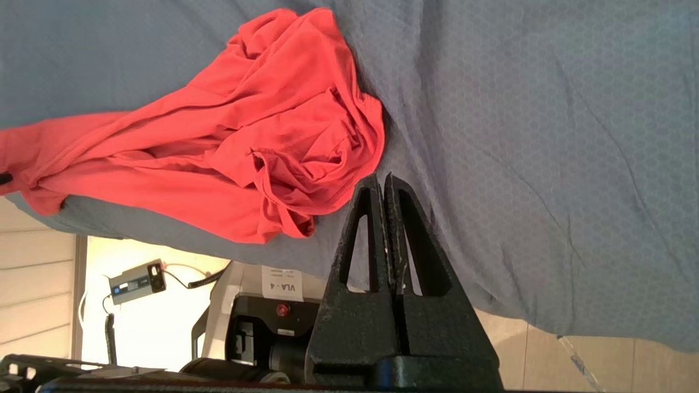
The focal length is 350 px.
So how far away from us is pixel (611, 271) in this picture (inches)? ~10.7 in
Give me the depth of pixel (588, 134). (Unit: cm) ~27.2 cm
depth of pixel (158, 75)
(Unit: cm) ~42.7 cm
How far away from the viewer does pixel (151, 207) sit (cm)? ~43.7 cm
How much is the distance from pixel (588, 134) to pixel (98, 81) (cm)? ~57.1 cm
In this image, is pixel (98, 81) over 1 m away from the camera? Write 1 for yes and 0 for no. 0
